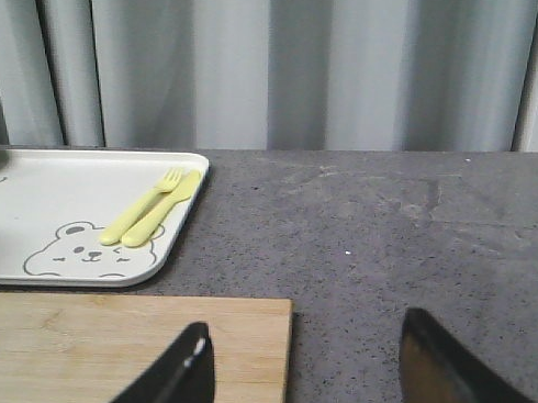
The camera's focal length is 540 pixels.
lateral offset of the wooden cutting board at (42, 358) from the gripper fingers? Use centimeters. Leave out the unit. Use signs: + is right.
-17.4
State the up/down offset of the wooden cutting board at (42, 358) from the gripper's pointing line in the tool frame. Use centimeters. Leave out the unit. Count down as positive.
14.7
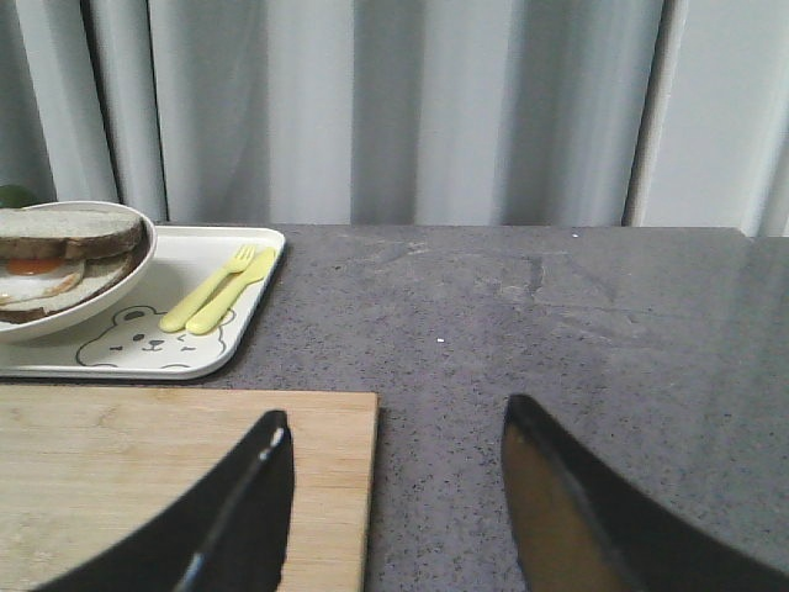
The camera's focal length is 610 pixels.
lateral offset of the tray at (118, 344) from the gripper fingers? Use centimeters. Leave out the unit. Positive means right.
-22.2
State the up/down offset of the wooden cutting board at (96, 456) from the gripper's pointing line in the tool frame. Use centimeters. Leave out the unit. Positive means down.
15.1
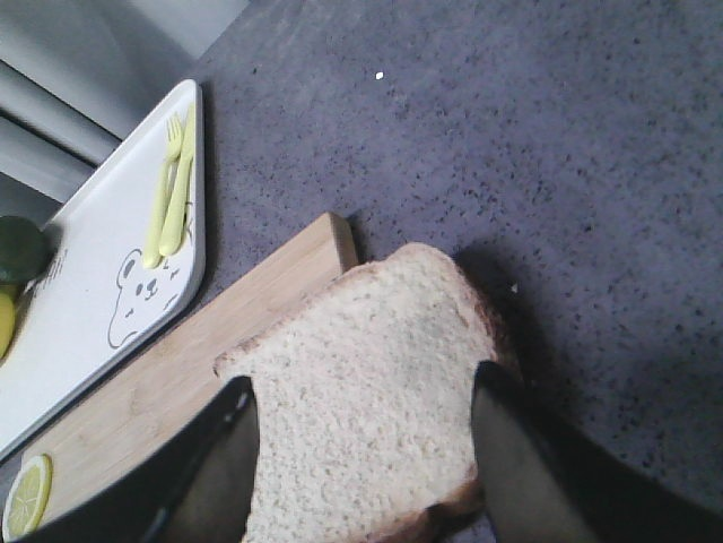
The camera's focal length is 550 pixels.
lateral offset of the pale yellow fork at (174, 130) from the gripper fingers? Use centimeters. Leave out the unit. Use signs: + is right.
-17.0
